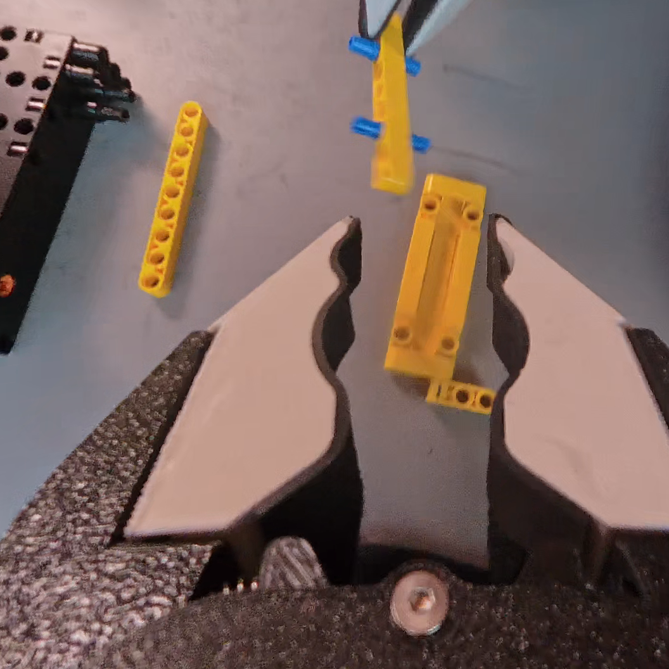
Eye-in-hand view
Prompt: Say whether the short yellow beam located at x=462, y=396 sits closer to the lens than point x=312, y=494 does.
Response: nope

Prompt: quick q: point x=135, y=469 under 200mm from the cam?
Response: yep

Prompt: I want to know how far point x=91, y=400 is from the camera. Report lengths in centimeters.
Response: The depth is 18.6cm.

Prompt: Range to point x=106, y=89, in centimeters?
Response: Roughly 18.8cm.

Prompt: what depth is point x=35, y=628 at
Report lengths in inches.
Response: Point x=35, y=628 sits about 2.5in away.

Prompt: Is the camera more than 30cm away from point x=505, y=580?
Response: nope

